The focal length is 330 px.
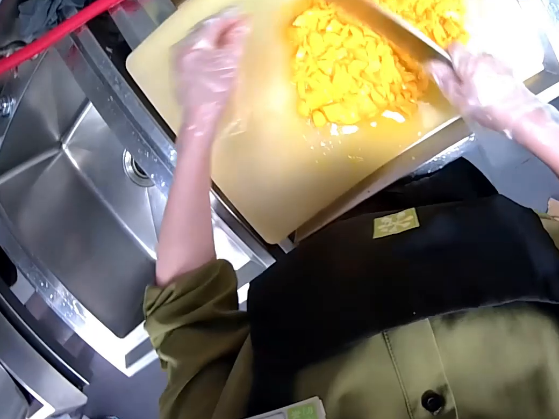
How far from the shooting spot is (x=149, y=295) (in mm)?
313

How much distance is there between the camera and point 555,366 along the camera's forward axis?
0.120 m

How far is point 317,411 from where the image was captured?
160 millimetres

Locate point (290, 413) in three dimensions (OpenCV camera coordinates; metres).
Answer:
(0.000, 0.116, 0.165)

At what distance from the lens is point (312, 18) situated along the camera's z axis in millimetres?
328

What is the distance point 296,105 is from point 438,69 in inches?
6.62

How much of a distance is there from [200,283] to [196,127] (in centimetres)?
14.3

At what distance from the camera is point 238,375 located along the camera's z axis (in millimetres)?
205

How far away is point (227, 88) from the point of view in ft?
0.952

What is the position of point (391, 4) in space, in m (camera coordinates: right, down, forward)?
(0.112, -0.237, 0.312)

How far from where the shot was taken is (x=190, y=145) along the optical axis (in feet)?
0.981

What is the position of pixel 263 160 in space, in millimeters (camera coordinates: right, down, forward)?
(-20, -60, 407)

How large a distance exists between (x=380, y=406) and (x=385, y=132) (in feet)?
1.036

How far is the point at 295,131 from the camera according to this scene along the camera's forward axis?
0.390m

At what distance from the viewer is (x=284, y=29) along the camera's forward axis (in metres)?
0.339
